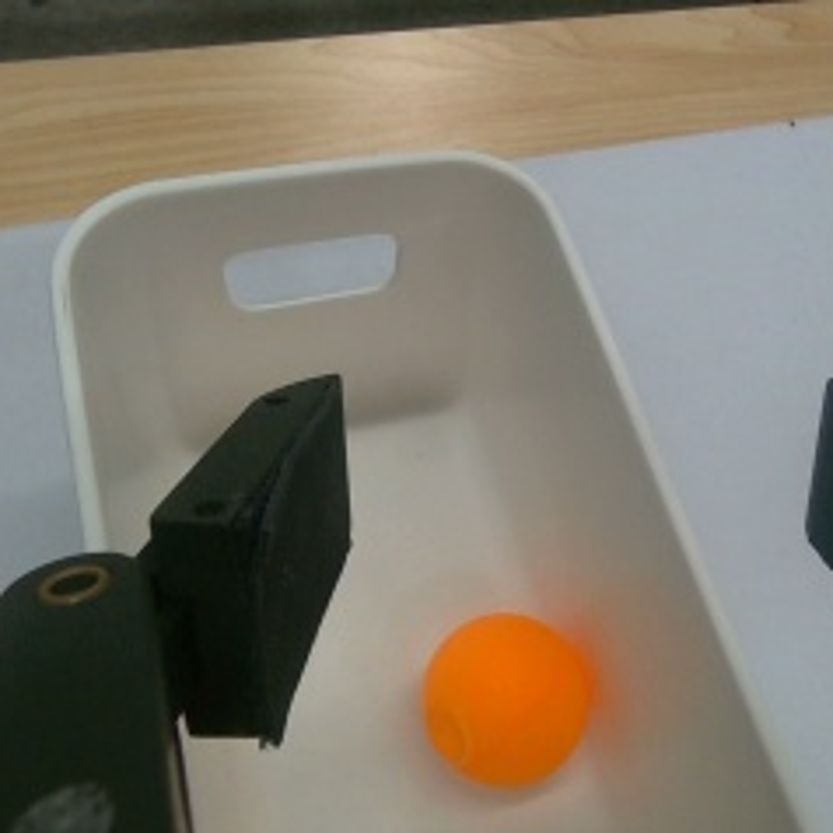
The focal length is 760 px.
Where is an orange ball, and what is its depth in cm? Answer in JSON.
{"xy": [509, 694], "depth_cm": 18.0}
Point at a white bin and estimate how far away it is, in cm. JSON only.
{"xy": [498, 211], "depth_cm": 17.3}
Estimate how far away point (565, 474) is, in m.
0.181
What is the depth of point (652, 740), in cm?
16.3
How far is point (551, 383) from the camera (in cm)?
17.8
